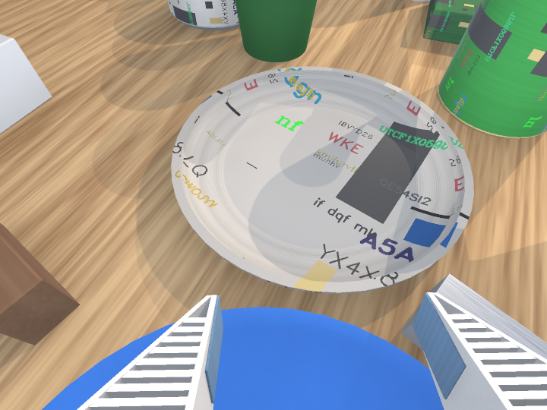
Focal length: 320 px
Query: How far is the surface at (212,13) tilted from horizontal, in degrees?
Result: 90
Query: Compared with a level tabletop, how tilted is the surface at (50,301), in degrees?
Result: 90
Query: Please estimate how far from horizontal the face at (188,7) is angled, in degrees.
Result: 90
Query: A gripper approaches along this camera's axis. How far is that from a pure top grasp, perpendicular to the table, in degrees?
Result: 35
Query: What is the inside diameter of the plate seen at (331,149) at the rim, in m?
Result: 0.152
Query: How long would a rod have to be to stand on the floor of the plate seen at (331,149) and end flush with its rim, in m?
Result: 0.013
